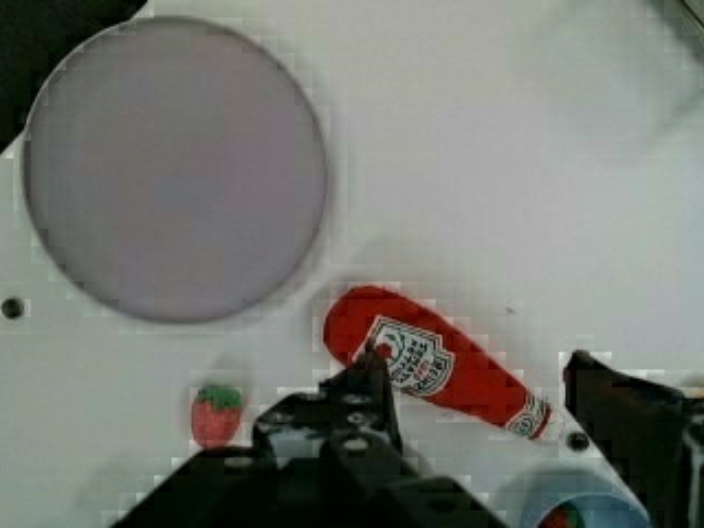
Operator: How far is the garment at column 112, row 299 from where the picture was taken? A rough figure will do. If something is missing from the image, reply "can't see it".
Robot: can't see it
Operator: Camera distance of the white desk at column 555, row 199? A rough figure will do. If something is missing from the image, reply "can't see it".
Robot: 56 centimetres
Operator: Range to the surface at column 47, row 280? A rough figure will do.
Robot: 54 centimetres
Operator: Compute the depth of the surface at column 265, row 126 in camera coordinates. A rough figure will do.
Robot: 52 centimetres
